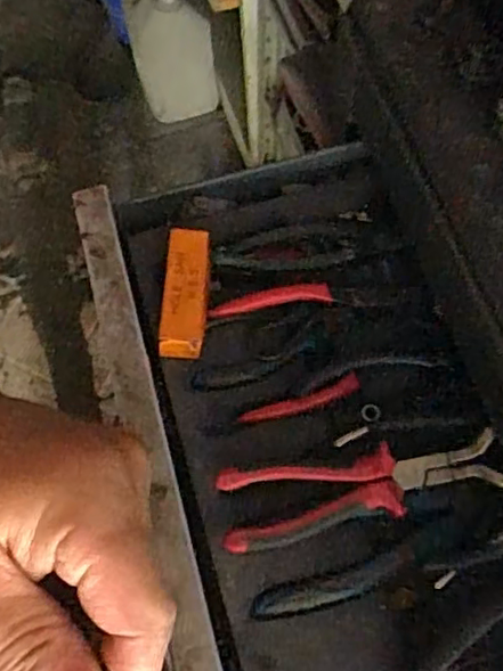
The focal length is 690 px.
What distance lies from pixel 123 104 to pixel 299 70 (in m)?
0.97

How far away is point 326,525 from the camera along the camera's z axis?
0.39 m

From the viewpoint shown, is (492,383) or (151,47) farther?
(151,47)

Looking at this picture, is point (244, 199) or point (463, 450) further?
point (244, 199)

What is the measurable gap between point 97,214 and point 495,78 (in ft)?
0.89

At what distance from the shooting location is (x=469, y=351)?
426 millimetres

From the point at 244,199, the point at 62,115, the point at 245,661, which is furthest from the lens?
the point at 62,115

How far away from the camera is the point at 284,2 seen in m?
1.04

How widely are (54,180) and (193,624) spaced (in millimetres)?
1513

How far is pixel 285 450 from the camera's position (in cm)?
42.2

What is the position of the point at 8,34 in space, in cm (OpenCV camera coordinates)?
(-68.6, -85.1, 192.6)

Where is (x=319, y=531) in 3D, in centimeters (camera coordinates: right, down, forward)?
(3.8, 11.0, 38.8)

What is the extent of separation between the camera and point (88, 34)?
71.61 inches

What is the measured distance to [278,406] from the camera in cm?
43.6

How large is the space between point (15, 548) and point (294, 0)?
99.3 cm

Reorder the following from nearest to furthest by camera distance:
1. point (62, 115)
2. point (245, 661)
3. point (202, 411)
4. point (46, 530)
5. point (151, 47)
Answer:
point (46, 530) < point (245, 661) < point (202, 411) < point (151, 47) < point (62, 115)

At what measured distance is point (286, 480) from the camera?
39.6cm

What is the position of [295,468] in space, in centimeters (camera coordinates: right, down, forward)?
(2.6, 7.6, 39.5)

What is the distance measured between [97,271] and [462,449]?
0.26 m

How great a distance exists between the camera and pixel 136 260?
0.49 metres

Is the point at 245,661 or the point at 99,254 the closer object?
the point at 245,661

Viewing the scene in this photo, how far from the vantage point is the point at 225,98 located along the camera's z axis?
1.54m

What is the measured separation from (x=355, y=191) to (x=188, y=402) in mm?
191
